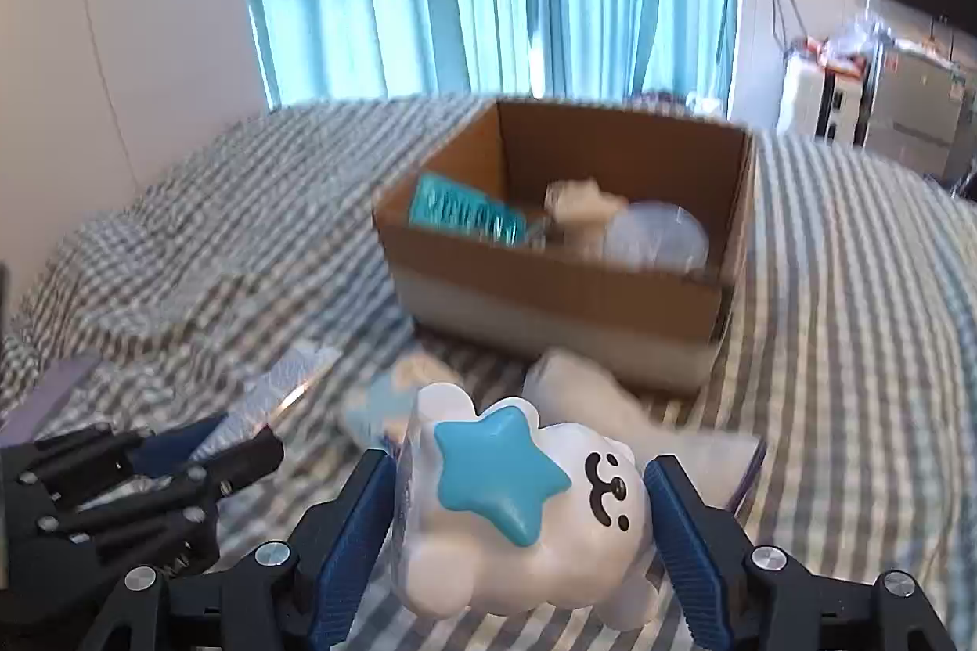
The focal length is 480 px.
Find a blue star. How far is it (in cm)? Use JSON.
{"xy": [501, 468], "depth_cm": 8.6}
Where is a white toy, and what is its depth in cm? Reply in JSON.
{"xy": [522, 522], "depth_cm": 7.9}
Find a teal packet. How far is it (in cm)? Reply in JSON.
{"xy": [463, 209], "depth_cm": 34.1}
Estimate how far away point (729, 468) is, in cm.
20.1
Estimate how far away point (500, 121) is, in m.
0.40
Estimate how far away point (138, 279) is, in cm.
43.0
